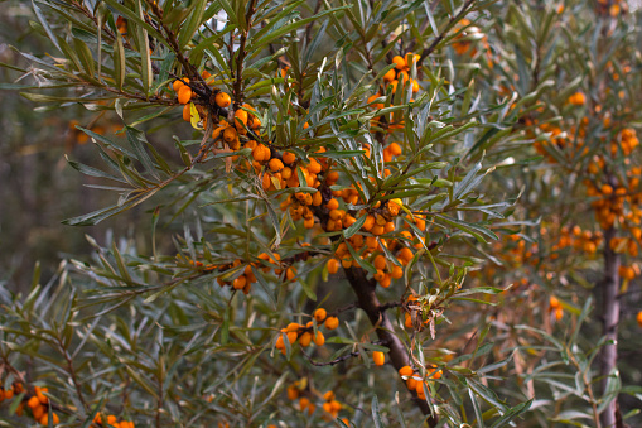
From where the picture was taken, the cluster of berries at (x=307, y=331) is about 16.1 inches away.
From where the picture was taken, the thin branch fork at (x=338, y=359) is about 15.0 inches away.
Measured in 3D, the distance from the cluster of berries at (x=307, y=331) to the thin branch fork at (x=338, y=359) is 1.4 inches.
A ruler laid along the cluster of berries at (x=307, y=331) would read about 1.8 inches.
Physically, the thin branch fork at (x=338, y=359) is about 1.9 inches in length.
